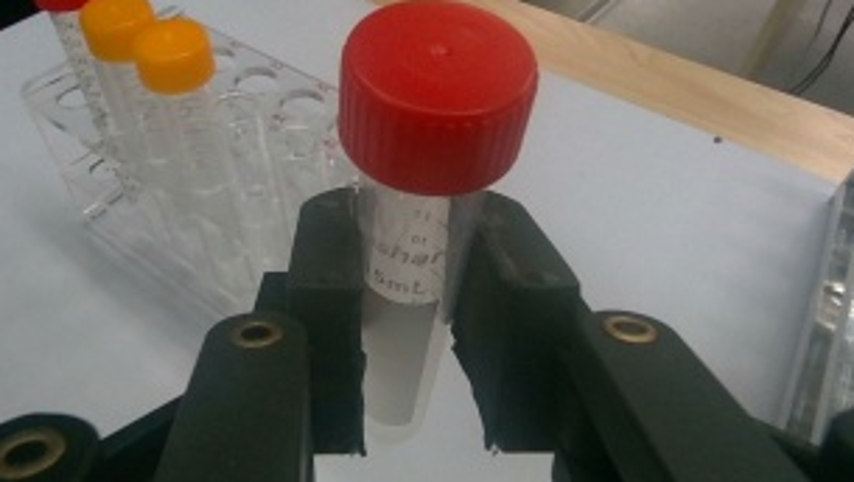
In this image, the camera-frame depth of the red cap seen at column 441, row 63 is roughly 5.7 centimetres.
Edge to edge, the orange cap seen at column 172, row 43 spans 1.9 centimetres.
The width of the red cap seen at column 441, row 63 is 1.7 centimetres.
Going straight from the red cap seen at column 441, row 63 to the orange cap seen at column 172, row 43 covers 12.6 centimetres.
